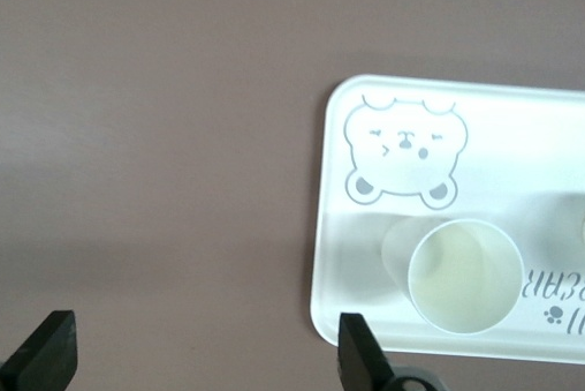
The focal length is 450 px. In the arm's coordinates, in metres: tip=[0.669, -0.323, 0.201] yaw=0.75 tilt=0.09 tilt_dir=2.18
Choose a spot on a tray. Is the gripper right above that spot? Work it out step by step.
Tray: at (503, 156)
Where the gripper would land: (220, 244)
Gap right in the image: about 0.237 m
Gap up in the image: about 0.068 m
Image right, in the arm's axes = (cos(yaw), sin(yaw)) = (cos(0.75), sin(0.75)) = (0.732, 0.682)
Image up, in the arm's axes = (-sin(yaw), cos(yaw)) = (-0.682, 0.732)
Move = gap right * image right + gap up * image up = 0.237 * (0.732, 0.682) + 0.068 * (-0.682, 0.732) = (0.127, 0.211) m
Goal = tip + move = (0.669, -0.323) + (0.127, 0.211) = (0.796, -0.112) m
Length of the move = sqrt(0.127^2 + 0.211^2) = 0.246 m
Lined up (within 0.02 m)? 0.246 >= 0.02, so no
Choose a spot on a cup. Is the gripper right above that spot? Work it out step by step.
Cup: at (457, 269)
Where the gripper would land: (220, 244)
Gap right in the image: about 0.195 m
Gap up in the image: about -0.024 m
Image right, in the arm's axes = (cos(yaw), sin(yaw)) = (cos(0.75), sin(0.75)) = (0.732, 0.682)
Image up, in the arm's axes = (-sin(yaw), cos(yaw)) = (-0.682, 0.732)
Move = gap right * image right + gap up * image up = 0.195 * (0.732, 0.682) + (-0.024) * (-0.682, 0.732) = (0.159, 0.115) m
Goal = tip + move = (0.669, -0.323) + (0.159, 0.115) = (0.828, -0.208) m
Length of the move = sqrt(0.159^2 + 0.115^2) = 0.196 m
Lined up (within 0.02 m)? 0.196 >= 0.02, so no
